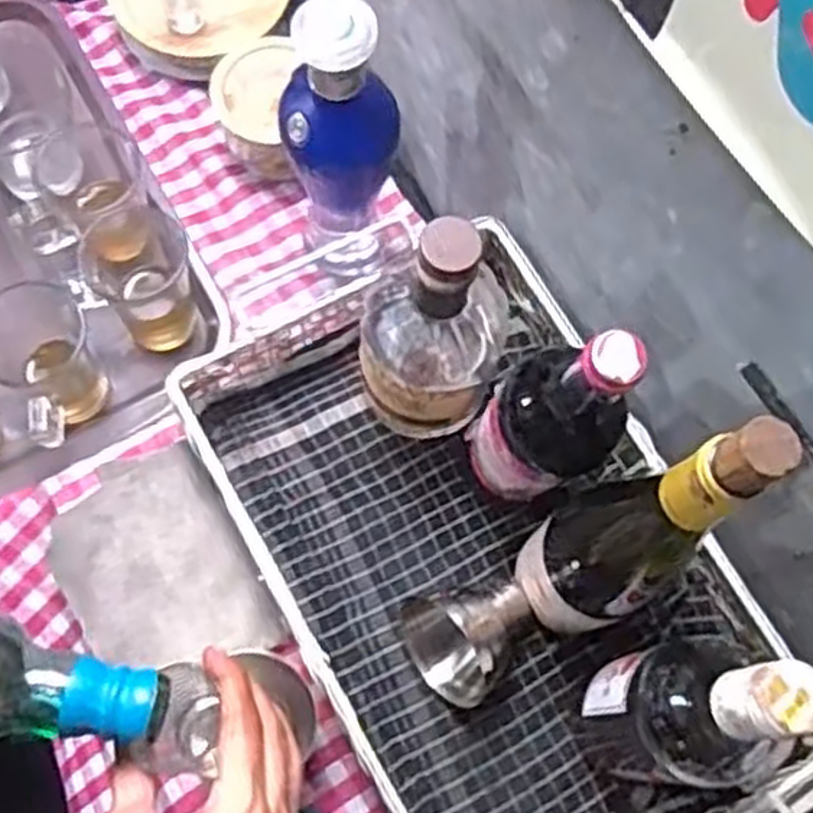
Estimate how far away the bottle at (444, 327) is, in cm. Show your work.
Edges: (464, 218), (405, 436)
Physical size ≈ 14.2 cm
Size in the image = √((464 - 405)² + (436 - 218)²) = 226 px
Focal length ≈ 990 px
Distance = focal length · physical size / size in the image = 990 · 14.2 / 226 = 62.2 cm
